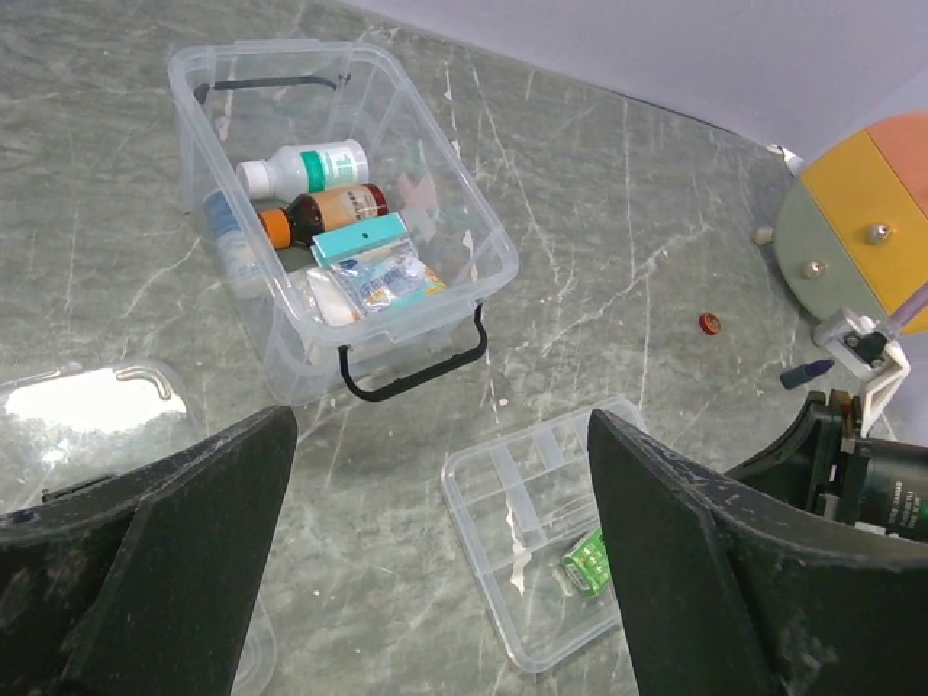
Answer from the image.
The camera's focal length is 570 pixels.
The distance separating the small green packet seen at x=585, y=564 from the fingertips is three hundred twenty-four millimetres.
The off-center distance of the brown bottle seen at x=313, y=213 from the gripper centerline is one hundred eighteen millimetres left.
Relative to the jaws, the side-to-side position of the white bottle seen at x=297, y=170 is one hundred thirty-four millimetres left.
